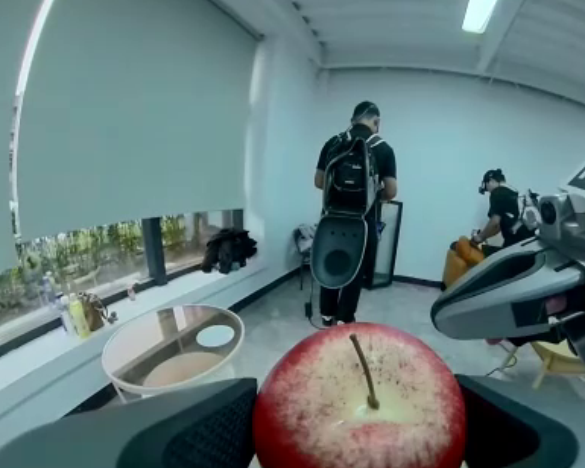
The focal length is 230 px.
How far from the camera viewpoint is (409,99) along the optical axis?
2.588 meters

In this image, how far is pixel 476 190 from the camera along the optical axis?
227.7cm

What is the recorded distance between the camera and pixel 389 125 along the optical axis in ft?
8.966

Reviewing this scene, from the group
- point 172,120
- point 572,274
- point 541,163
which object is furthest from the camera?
point 541,163

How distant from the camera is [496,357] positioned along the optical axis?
113.2 centimetres

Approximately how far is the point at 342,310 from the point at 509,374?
1.397 metres

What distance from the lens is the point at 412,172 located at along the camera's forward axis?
264.6 cm

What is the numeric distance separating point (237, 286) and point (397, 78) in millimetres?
3185

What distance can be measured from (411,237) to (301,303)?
1.644 meters

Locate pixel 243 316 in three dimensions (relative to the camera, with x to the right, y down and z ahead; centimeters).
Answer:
(-46.6, 73.8, 206.8)

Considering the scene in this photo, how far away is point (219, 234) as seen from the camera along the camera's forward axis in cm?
224.6

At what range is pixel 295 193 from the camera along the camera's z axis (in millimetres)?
2964

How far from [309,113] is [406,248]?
220.9 centimetres

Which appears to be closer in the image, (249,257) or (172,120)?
(172,120)

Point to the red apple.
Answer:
(359, 424)

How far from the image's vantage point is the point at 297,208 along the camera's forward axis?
9.951ft

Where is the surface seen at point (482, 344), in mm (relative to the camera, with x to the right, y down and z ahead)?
(1536, 898, 1323)

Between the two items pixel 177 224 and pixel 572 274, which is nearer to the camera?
pixel 572 274
